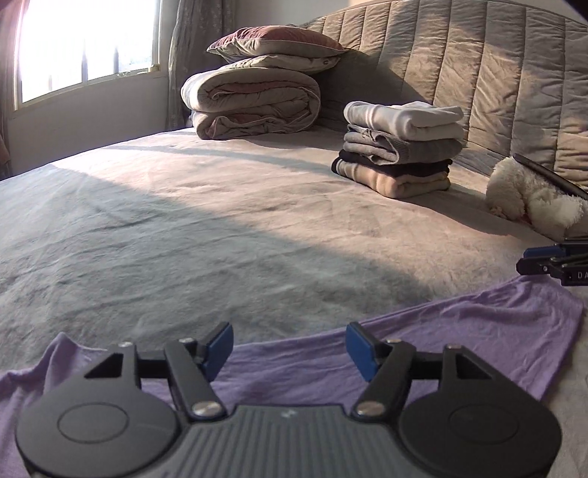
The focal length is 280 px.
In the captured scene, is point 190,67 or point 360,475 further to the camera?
point 190,67

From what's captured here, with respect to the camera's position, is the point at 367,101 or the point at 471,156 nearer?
the point at 471,156

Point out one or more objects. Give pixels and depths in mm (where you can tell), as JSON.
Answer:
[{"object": "purple garment", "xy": [442, 334], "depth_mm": 180}, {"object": "padded headboard", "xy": [498, 72]}, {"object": "grey bed", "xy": [217, 230], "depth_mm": 327}, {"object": "white plush toy", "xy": [532, 200]}]

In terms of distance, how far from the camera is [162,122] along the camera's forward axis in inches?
81.70

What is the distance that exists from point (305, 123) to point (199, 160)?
0.553 m

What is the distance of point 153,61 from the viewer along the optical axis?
184.2 centimetres

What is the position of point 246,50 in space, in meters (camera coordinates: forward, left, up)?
(1.006, 0.197, 0.826)

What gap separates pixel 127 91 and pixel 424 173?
2.388 meters

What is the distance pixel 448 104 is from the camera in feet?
2.265

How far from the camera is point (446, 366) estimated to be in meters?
0.070

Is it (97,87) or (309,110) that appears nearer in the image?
(309,110)

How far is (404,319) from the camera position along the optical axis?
0.195 meters

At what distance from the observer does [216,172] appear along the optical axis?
1.784 feet

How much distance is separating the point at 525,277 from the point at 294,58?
1082 mm

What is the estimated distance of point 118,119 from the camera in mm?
1848

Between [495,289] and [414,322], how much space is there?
118 millimetres

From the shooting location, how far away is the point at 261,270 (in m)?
0.252

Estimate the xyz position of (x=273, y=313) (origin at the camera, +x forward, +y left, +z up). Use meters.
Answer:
(0.205, 0.015, -0.055)
